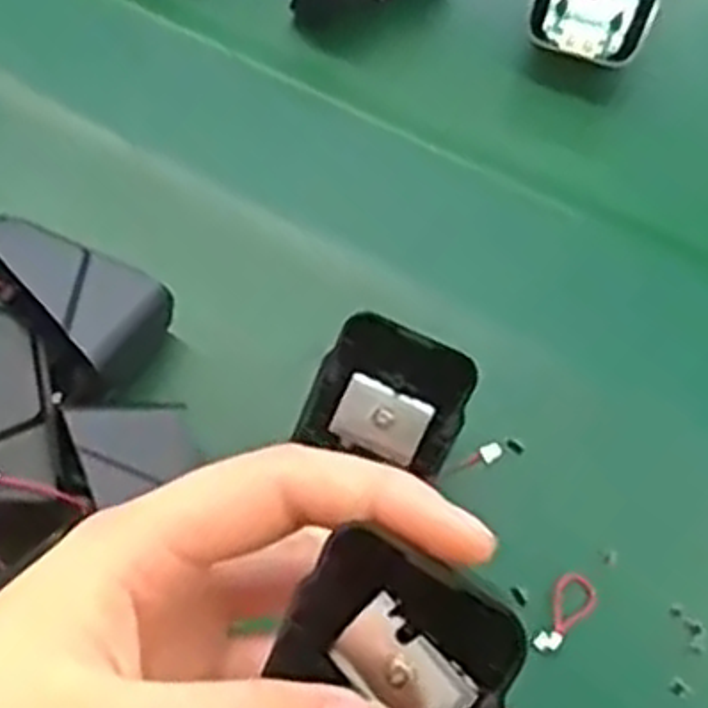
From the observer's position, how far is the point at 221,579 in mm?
250

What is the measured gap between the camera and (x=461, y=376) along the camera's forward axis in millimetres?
333

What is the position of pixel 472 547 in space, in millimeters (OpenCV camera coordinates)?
(23, 37, 222)

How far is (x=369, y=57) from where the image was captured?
1.436 feet

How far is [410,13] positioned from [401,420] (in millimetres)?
182

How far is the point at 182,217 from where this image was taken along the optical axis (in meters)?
0.430

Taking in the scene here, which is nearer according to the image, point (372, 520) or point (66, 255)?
point (372, 520)

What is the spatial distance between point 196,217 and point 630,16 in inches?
7.09

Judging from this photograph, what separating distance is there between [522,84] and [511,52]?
0.014 m

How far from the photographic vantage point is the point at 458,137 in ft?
1.437

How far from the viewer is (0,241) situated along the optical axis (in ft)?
1.123

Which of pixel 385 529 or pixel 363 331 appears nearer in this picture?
pixel 385 529

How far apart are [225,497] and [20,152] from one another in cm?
23.4

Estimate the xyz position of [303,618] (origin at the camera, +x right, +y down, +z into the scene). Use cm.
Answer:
(-1.1, 5.3, 23.0)

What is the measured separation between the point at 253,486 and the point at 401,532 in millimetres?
32

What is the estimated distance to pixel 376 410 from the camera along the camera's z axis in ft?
1.140

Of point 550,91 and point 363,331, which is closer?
point 363,331

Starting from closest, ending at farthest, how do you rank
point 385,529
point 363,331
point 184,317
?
point 385,529 < point 363,331 < point 184,317

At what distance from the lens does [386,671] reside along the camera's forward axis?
0.764 feet

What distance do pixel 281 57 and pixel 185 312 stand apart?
10.8 cm

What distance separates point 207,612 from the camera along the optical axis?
0.253m

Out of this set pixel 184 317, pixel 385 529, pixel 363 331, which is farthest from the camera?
pixel 184 317

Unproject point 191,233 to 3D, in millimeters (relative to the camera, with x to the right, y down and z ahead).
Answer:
(-64, -47, 431)
